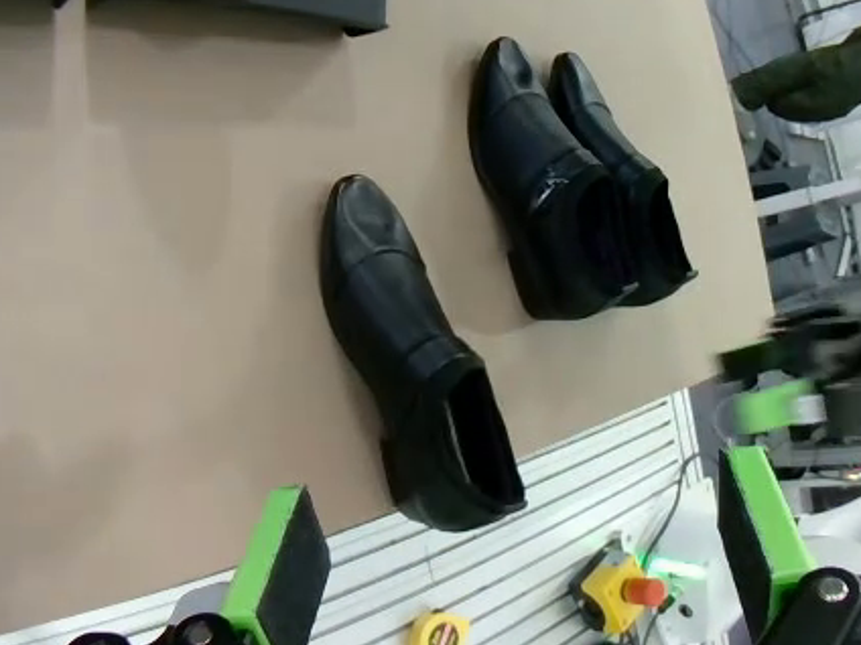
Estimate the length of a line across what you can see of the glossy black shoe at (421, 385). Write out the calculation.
Actual size ~ 26.8 cm
Edge pixels: (347, 177), (472, 526)
Size in the image = sqrt((472 - 347)**2 + (526 - 177)**2) = 371 px
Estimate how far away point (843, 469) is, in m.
2.604
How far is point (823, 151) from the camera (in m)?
3.689
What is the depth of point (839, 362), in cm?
41.8
